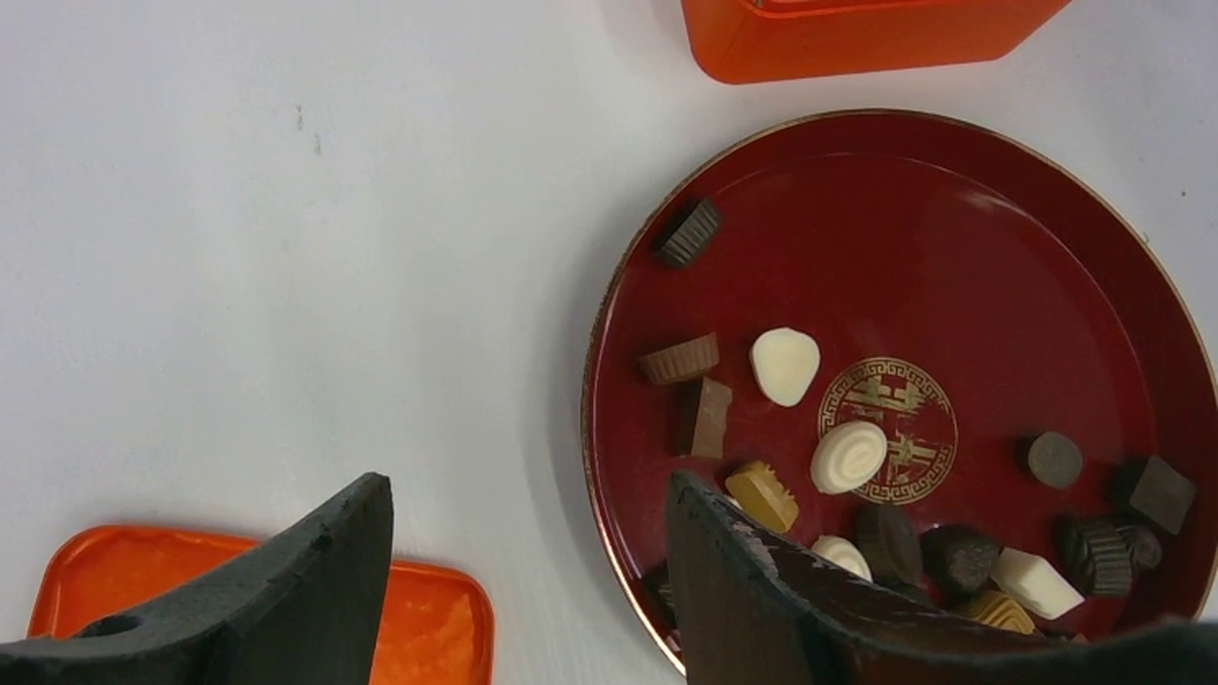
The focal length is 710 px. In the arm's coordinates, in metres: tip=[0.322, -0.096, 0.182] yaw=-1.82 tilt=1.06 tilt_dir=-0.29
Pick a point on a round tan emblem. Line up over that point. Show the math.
Round tan emblem: pixel (883, 393)
Spot straight below the gripper: (505, 503)
Gap right in the image ≈ 0.180 m
Gap up in the image ≈ 0.051 m
Image right, in the arm's axes = (cos(yaw), sin(yaw)) = (cos(-1.82), sin(-1.82)) = (-0.247, -0.969)
Image up, in the arm's axes = (-sin(yaw), cos(yaw)) = (0.969, -0.247)
Move = gap right × image right + gap up × image up = 0.180 × (-0.247, -0.969) + 0.051 × (0.969, -0.247) = (0.005, -0.187) m
Goal = tip + move = (0.322, -0.096) + (0.005, -0.187) = (0.327, -0.283) m
Length of the move = √(0.005² + (-0.187)²) = 0.187 m
Lined up to begin with (within 0.02 m)? 0.187 ≥ 0.02, so no
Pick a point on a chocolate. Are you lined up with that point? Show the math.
Chocolate: pixel (888, 543)
Spot straight below the gripper: (505, 503)
Gap right in the image ≈ 0.169 m
Gap up in the image ≈ -0.019 m
Image right, in the arm's axes = (cos(yaw), sin(yaw)) = (cos(-1.82), sin(-1.82)) = (-0.247, -0.969)
Image up, in the arm's axes = (-sin(yaw), cos(yaw)) = (0.969, -0.247)
Move = gap right × image right + gap up × image up = 0.169 × (-0.247, -0.969) + (-0.019) × (0.969, -0.247) = (-0.060, -0.159) m
Goal = tip + move = (0.322, -0.096) + (-0.060, -0.159) = (0.262, -0.255) m
Length of the move = √((-0.060)² + (-0.159)²) = 0.170 m
Lined up (within 0.02 m)? 0.170 ≥ 0.02, so no
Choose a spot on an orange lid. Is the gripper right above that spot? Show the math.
Orange lid: pixel (118, 564)
Spot straight below the gripper: (505, 503)
Gap right in the image ≈ -0.164 m
Gap up in the image ≈ -0.026 m
Image right, in the arm's axes = (cos(yaw), sin(yaw)) = (cos(-1.82), sin(-1.82)) = (-0.247, -0.969)
Image up, in the arm's axes = (-sin(yaw), cos(yaw)) = (0.969, -0.247)
Move = gap right × image right + gap up × image up = -0.164 × (-0.247, -0.969) + (-0.026) × (0.969, -0.247) = (0.015, 0.165) m
Goal = tip + move = (0.322, -0.096) + (0.015, 0.165) = (0.337, 0.069) m
Length of the move = √(0.015² + 0.165²) = 0.166 m
Lined up (within 0.02 m)? 0.166 ≥ 0.02, so no
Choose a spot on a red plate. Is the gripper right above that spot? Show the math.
Red plate: pixel (913, 244)
Spot straight below the gripper: (505, 503)
Gap right in the image ≈ 0.203 m
Gap up in the image ≈ 0.126 m
Image right, in the arm's axes = (cos(yaw), sin(yaw)) = (cos(-1.82), sin(-1.82)) = (-0.247, -0.969)
Image up, in the arm's axes = (-sin(yaw), cos(yaw)) = (0.969, -0.247)
Move = gap right × image right + gap up × image up = 0.203 × (-0.247, -0.969) + 0.126 × (0.969, -0.247) = (0.072, -0.228) m
Goal = tip + move = (0.322, -0.096) + (0.072, -0.228) = (0.394, -0.324) m
Length of the move = √(0.072² + (-0.228)²) = 0.239 m
Lined up (within 0.02 m)? 0.239 ≥ 0.02, so no
